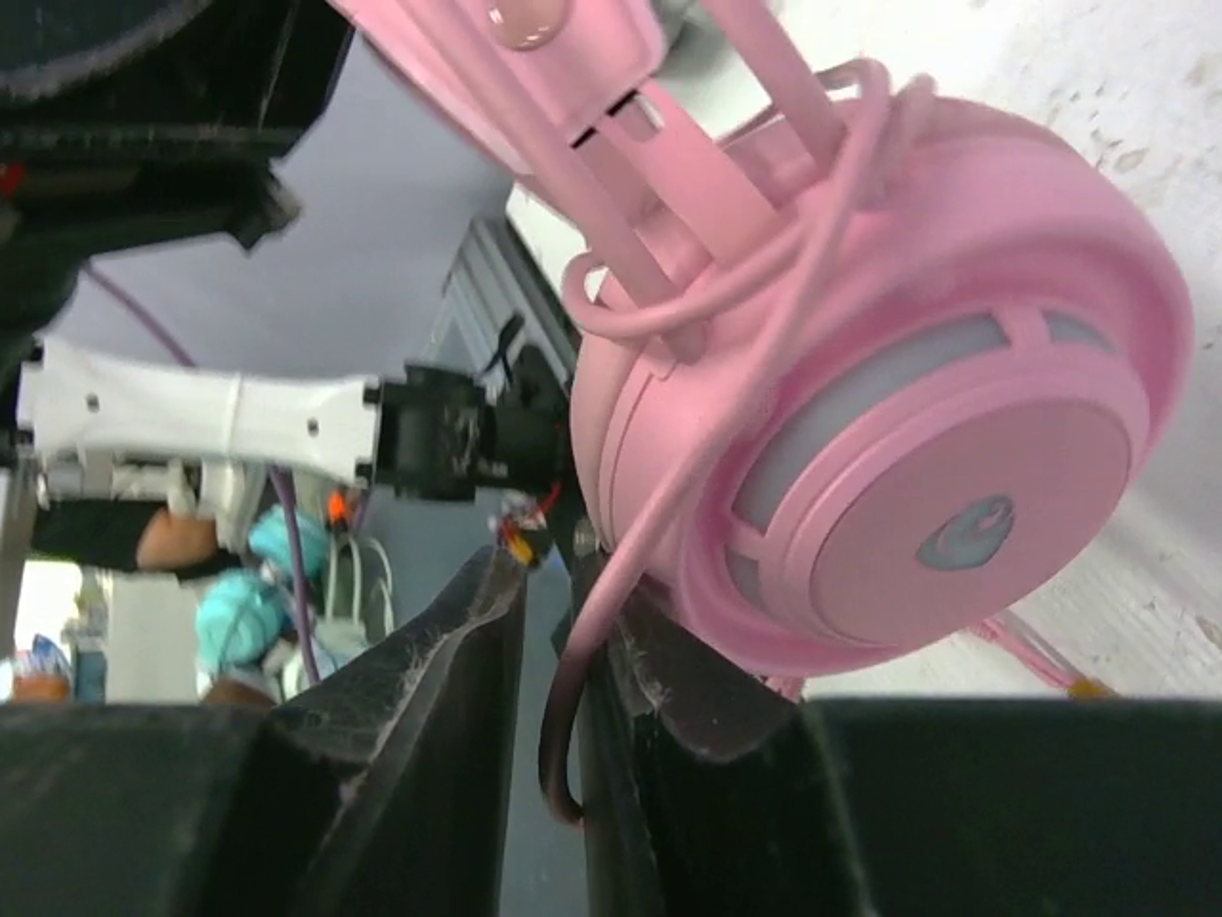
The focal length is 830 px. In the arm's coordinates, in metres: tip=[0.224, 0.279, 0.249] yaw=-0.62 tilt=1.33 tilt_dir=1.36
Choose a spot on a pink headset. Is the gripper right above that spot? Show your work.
Pink headset: at (886, 319)
Spot straight below the gripper: (1172, 595)
Gap right in the picture ~ 0.061 m (measured in the arm's xy plane; from this camera angle, the point appears left of the landing spot)
Gap up in the picture ~ 0.028 m
Picture right, in the arm's axes = (cos(yaw), sin(yaw)) = (cos(-0.62), sin(-0.62)) = (0.814, -0.581)
Picture up, in the arm's axes = (-sin(yaw), cos(yaw)) = (0.581, 0.814)
Move = gap right * picture right + gap up * picture up = 0.061 * (0.814, -0.581) + 0.028 * (0.581, 0.814) = (0.066, -0.013) m
Goal = tip + move = (0.224, 0.279) + (0.066, -0.013) = (0.290, 0.266) m
Length of the move = sqrt(0.066**2 + (-0.013)**2) = 0.067 m
Lined up (within 0.02 m)? 0.067 >= 0.02, so no
